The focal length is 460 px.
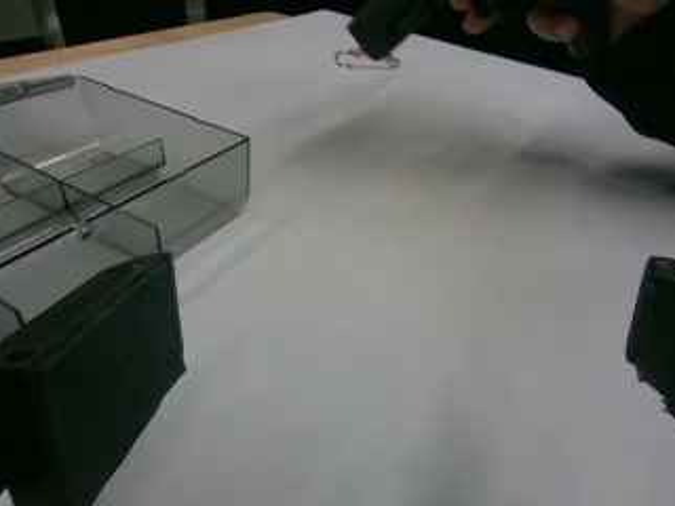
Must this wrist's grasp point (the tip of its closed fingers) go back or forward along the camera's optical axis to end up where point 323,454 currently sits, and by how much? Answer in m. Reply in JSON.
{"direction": "forward", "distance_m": 0.040}

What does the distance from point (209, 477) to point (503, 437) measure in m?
0.102

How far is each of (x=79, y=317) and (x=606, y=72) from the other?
1.178ft

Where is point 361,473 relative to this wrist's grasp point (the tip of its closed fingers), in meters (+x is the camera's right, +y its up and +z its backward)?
(-0.008, -0.066, -0.037)

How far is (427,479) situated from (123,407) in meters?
0.110

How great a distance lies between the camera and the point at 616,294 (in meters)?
0.231

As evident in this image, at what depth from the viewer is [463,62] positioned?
1.742 feet

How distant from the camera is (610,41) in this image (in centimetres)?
26.8

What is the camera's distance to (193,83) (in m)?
0.399

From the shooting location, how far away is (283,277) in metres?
0.218

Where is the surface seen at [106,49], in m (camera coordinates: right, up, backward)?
(-0.233, 0.206, -0.469)

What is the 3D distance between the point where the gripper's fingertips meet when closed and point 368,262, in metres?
0.121

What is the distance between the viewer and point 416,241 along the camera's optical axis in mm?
250

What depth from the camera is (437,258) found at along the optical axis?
0.241m

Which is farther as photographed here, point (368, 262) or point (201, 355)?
point (368, 262)

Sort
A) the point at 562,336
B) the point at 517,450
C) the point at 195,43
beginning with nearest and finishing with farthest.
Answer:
the point at 517,450, the point at 562,336, the point at 195,43

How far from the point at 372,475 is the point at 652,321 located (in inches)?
4.19

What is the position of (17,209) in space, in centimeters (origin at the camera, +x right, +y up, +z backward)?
(-15.1, 2.0, -22.2)

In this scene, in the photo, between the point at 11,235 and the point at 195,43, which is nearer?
the point at 11,235

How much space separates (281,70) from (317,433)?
38.0cm

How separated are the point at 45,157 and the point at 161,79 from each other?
0.165 metres

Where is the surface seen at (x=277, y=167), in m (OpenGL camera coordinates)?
(-0.039, 0.055, -0.299)

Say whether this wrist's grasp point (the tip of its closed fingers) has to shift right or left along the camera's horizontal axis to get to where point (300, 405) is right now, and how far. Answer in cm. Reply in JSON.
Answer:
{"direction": "left", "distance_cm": 2.9}

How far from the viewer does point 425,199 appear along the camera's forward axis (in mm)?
286

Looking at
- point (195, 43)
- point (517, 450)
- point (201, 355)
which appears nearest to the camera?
point (517, 450)

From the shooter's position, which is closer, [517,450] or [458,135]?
[517,450]

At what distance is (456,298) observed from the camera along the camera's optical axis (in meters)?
0.218
